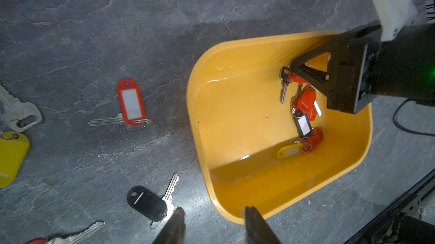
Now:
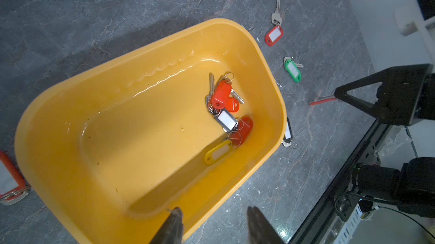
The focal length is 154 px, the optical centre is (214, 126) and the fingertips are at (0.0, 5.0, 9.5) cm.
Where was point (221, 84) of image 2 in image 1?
[308, 91]
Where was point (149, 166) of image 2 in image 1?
[233, 141]
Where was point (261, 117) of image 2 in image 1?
[336, 134]
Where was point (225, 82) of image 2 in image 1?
[312, 91]
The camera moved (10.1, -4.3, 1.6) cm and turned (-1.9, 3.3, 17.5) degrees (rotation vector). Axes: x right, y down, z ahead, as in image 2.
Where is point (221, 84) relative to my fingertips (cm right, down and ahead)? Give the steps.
Same point in image 1: (308, 91)
Lens distortion: small
Without the rotation = (308, 91) rotated by (1.9, -3.3, -17.5) degrees = (282, 62)
Parallax in x = 282 − 221 = 61 px
Pixels from centre = 282 − 214 = 68 px
Depth = (focal length × move right − pixels from centre × move ahead) / parallax = (154 × 10.1 − 68 × 1.6) / 61 = (1555.4 − 108.8) / 61 = 1446.6 / 61 = 23.7 cm
Right of the camera ≈ 1.1 cm
Down from the camera ≈ -6.1 cm
From the fingertips = (right, down, depth) − fingertips = (1.1, -6.1, 23.7) − (0.0, 5.0, 9.5) = (1.1, -11.1, 14.2) cm
Between the fingers? no
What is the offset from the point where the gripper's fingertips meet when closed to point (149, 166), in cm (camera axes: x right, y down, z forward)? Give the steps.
Same point in image 1: (233, 141)
Lens distortion: small
Without the rotation = (233, 141) rotated by (1.9, -3.3, -17.5) degrees = (227, 131)
Parallax in x = 227 − 149 = 78 px
Pixels from centre = 227 − 214 = 13 px
Depth = (focal length × move right − pixels from centre × move ahead) / parallax = (154 × 10.1 − 13 × 1.6) / 78 = (1555.4 − 20.8) / 78 = 1534.6 / 78 = 19.7 cm
Right of the camera ≈ -8.3 cm
Down from the camera ≈ 4.8 cm
From the fingertips = (right, down, depth) − fingertips = (-8.3, 4.8, 19.7) − (0.0, 5.0, 9.5) = (-8.3, -0.2, 10.2) cm
Between the fingers? no
